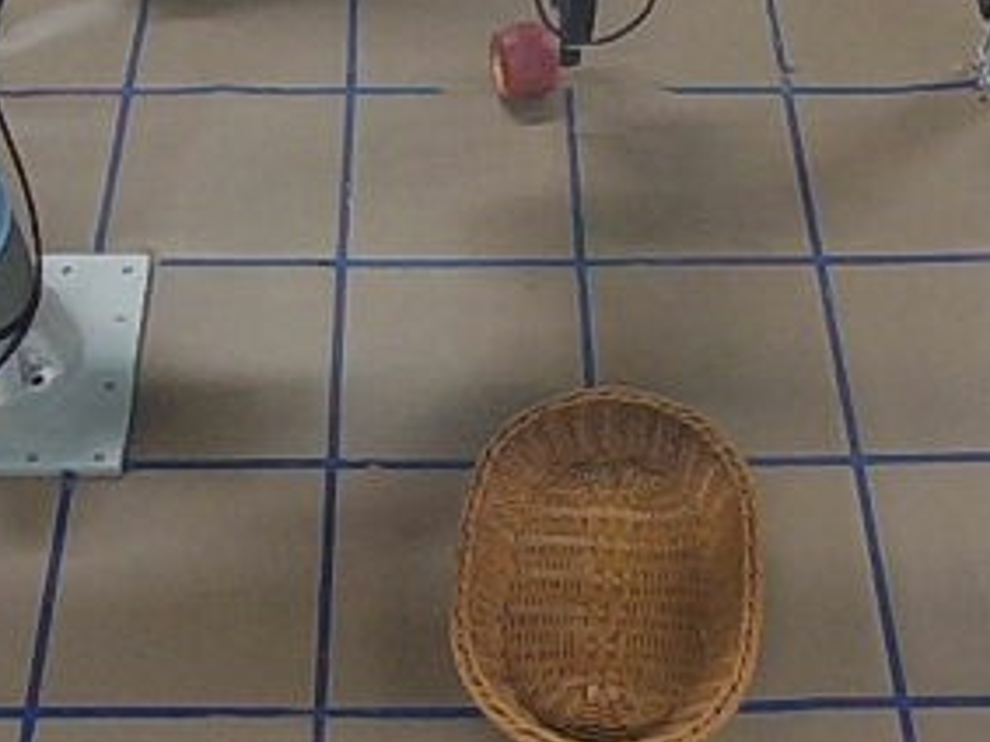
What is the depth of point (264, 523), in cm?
115.0
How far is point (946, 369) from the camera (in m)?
1.228
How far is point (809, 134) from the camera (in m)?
1.383
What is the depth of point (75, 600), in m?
1.115
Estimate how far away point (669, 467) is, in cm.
115.0
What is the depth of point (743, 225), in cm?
131.6
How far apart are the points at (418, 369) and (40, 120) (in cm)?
52.7
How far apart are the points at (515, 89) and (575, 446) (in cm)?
45.2
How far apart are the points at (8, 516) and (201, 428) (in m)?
0.188
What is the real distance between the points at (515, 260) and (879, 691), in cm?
54.8
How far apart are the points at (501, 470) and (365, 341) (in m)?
0.229
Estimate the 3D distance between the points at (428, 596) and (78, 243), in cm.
53.9
